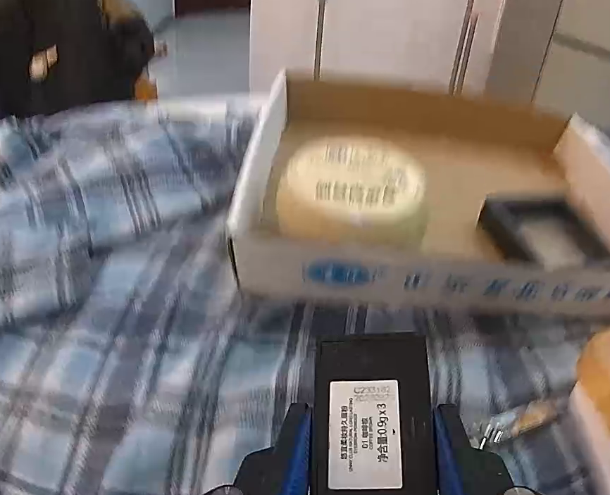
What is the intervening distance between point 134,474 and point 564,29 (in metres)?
1.354

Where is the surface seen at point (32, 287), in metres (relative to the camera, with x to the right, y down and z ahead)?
(-0.142, 0.015, 0.192)

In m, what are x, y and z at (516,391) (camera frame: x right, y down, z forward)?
(0.092, 0.062, 0.166)

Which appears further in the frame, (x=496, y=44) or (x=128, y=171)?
(x=496, y=44)

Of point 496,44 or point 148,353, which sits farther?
point 496,44

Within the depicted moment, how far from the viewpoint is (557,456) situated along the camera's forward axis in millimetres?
141

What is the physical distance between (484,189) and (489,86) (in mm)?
1493

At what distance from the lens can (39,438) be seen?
0.147 meters

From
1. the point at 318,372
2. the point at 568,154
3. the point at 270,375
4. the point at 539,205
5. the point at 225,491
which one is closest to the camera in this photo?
the point at 225,491

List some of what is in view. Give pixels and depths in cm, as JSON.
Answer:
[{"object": "labelled black rectangular case", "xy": [371, 448], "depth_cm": 9.9}, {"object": "shallow white cardboard box", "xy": [444, 290], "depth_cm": 18.9}, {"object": "round cream tub", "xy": [352, 195], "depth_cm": 18.6}]

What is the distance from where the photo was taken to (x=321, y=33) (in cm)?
148.8

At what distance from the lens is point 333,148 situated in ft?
0.709

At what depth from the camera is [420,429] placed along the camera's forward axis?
3.93 inches

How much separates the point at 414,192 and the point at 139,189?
0.162 meters

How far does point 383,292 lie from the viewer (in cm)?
19.3

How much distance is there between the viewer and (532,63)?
113.7 cm

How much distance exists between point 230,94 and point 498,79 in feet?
4.498

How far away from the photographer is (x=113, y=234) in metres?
0.231
